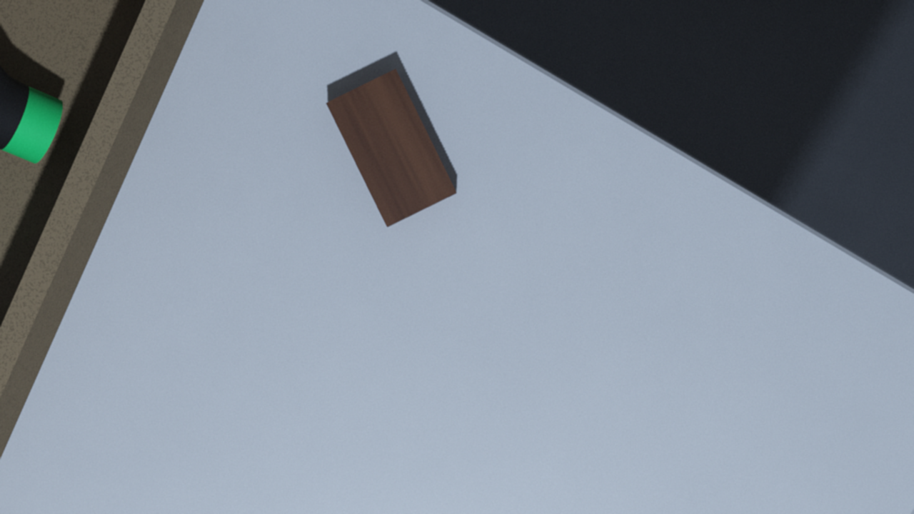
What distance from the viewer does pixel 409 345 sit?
1.08m

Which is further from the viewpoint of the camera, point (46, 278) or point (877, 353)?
point (877, 353)

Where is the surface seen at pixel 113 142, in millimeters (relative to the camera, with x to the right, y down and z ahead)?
(-142, -47, 1005)

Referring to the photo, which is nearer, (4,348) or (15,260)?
(4,348)

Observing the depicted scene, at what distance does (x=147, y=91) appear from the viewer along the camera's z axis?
1.03 m

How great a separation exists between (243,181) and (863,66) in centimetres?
102.8

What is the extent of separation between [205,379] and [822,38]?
1041mm

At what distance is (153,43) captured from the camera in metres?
1.00

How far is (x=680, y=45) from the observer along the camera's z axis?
6.580ft

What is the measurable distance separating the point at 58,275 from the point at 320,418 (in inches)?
5.49

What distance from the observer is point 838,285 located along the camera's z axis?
108.0cm

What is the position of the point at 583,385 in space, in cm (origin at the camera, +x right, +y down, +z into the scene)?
(5.6, 5.7, 107.9)

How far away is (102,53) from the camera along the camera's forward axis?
107.7 cm

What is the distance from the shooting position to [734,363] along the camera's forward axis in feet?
3.54

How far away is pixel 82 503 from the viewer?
107.9 cm

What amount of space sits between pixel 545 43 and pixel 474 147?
937mm

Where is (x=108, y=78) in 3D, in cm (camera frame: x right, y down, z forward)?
(-15.4, -7.9, 107.7)

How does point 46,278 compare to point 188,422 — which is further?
point 188,422

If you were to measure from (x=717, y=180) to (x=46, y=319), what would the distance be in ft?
0.98

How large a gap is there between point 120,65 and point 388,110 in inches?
4.90

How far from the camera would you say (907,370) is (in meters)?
1.08
